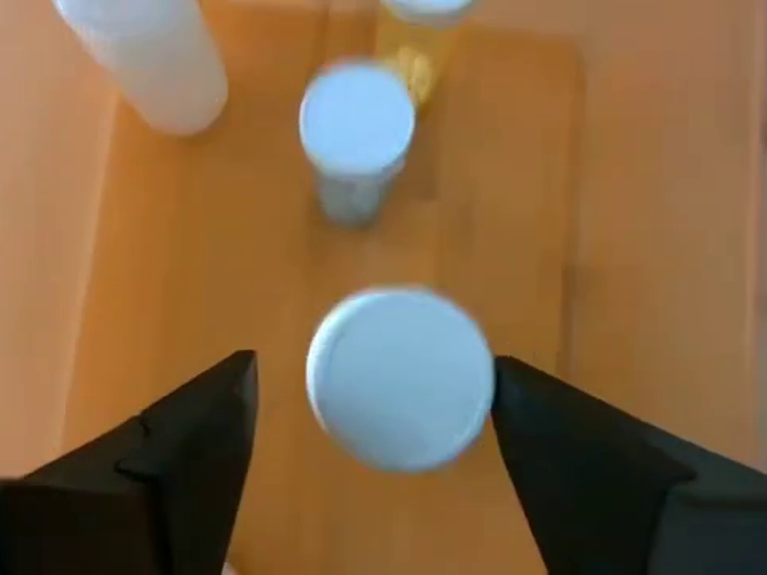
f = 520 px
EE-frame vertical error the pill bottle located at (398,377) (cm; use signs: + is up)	+0.5
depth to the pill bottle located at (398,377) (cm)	10.2
